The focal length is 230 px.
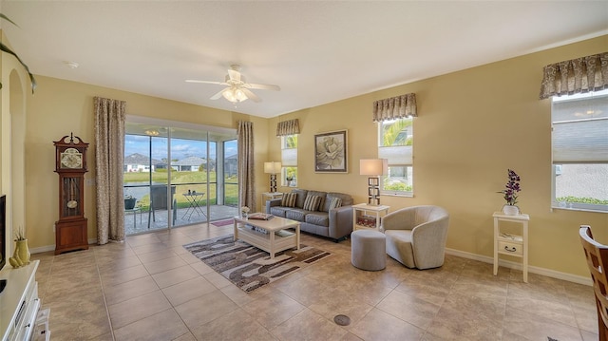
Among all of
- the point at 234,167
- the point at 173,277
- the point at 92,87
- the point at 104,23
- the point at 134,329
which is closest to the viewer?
the point at 134,329

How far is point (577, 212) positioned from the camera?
2840mm

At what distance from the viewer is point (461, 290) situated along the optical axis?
2678 millimetres

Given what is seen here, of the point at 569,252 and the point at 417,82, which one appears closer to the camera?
the point at 569,252

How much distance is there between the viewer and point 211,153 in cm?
601

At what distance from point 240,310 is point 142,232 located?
3834 millimetres

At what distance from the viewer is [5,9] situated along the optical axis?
2264 millimetres

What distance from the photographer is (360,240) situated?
324cm

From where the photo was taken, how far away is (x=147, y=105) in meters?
4.92

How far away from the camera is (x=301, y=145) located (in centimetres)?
614

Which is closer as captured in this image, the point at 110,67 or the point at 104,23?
the point at 104,23

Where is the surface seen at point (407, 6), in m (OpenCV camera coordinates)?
(0.97, -1.55, 2.22)

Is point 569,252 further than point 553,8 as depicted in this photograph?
Yes

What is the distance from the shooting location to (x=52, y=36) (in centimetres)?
273

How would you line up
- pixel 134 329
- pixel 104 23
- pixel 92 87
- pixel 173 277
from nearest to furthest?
pixel 134 329, pixel 104 23, pixel 173 277, pixel 92 87

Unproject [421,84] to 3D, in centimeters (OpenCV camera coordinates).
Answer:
(201, -148, 401)

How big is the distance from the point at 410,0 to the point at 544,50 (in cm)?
229

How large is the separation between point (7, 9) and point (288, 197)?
477 centimetres

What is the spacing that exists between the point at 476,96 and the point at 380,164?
1.70 metres

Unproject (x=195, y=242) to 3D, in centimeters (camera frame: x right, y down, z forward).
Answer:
(-200, 133, 432)

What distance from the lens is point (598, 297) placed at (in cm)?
126

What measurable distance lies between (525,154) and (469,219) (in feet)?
3.79

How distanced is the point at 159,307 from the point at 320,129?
4.45 metres
